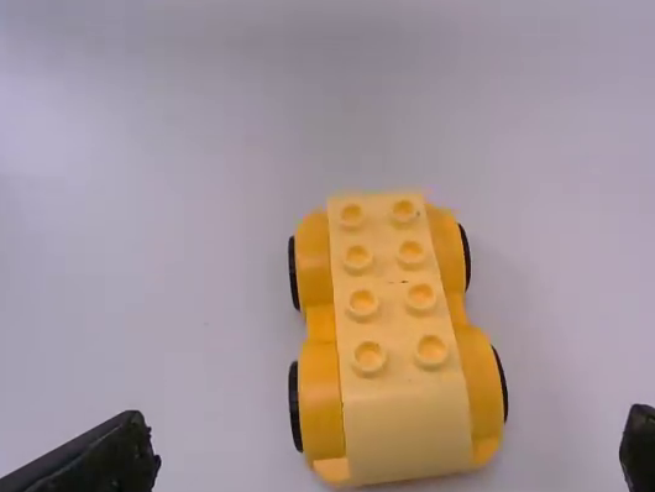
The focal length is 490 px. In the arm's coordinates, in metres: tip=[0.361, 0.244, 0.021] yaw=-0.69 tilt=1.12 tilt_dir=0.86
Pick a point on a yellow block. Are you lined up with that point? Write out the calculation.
Yellow block: at (408, 423)
Spot straight below the gripper: (383, 483)
Offset right in the picture ~ 0.006 m
Offset up in the picture ~ 0.010 m
Picture right, in the arm's axes = (cos(yaw), sin(yaw)) = (cos(-0.69), sin(-0.69)) = (0.771, -0.637)
Picture up, in the arm's axes = (-sin(yaw), cos(yaw)) = (0.637, 0.771)
Move = offset right * picture right + offset up * picture up = 0.006 * (0.771, -0.637) + 0.010 * (0.637, 0.771) = (0.011, 0.004) m
Target = tip + move = (0.361, 0.244) + (0.011, 0.004) = (0.372, 0.248) m
Length of the move = sqrt(0.011**2 + 0.004**2) = 0.012 m
Lined up (within 0.02 m)? 0.012 < 0.02, so yes
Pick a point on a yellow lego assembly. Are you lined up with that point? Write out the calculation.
Yellow lego assembly: at (399, 396)
Spot straight below the gripper: (383, 483)
Offset right in the picture ~ 0.004 m
Offset up in the picture ~ 0.016 m
Picture right, in the arm's axes = (cos(yaw), sin(yaw)) = (cos(-0.69), sin(-0.69)) = (0.771, -0.637)
Picture up, in the arm's axes = (-sin(yaw), cos(yaw)) = (0.637, 0.771)
Move = offset right * picture right + offset up * picture up = 0.004 * (0.771, -0.637) + 0.016 * (0.637, 0.771) = (0.013, 0.010) m
Target = tip + move = (0.361, 0.244) + (0.013, 0.010) = (0.374, 0.254) m
Length of the move = sqrt(0.013**2 + 0.010**2) = 0.016 m
Lined up (within 0.02 m)? 0.016 < 0.02, so yes
